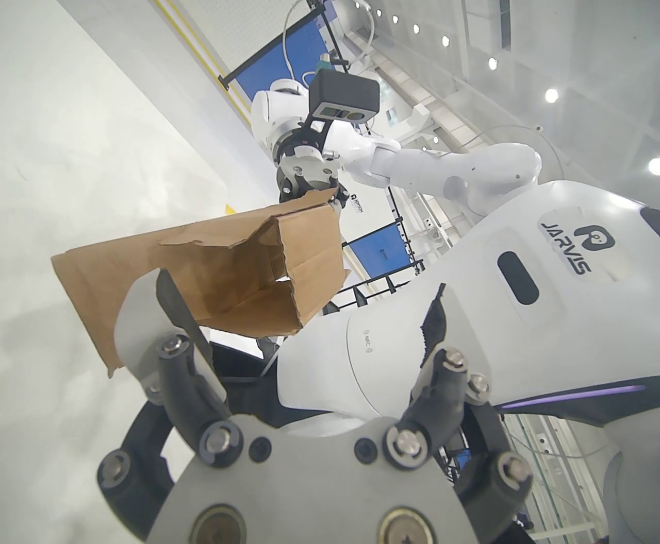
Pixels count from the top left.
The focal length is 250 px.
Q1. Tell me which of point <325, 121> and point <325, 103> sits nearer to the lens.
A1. point <325, 103>

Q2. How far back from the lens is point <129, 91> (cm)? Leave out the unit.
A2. 43.6

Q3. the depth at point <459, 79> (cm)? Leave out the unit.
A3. 484.8

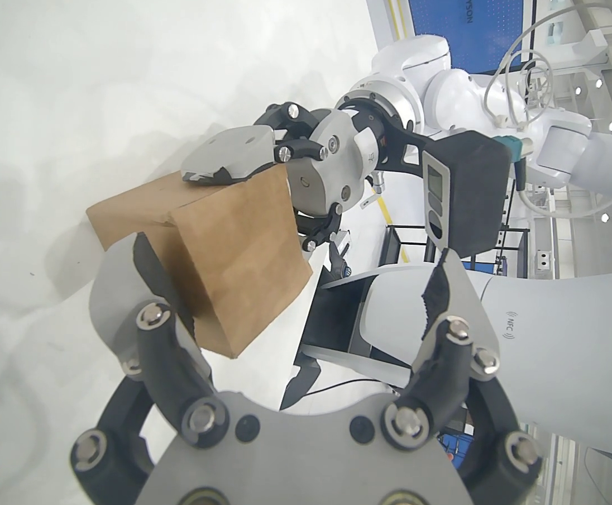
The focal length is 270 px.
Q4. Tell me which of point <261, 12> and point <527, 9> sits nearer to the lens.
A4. point <261, 12>

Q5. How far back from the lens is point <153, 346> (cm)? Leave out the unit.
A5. 6.7

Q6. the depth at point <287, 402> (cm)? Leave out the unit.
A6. 79.0

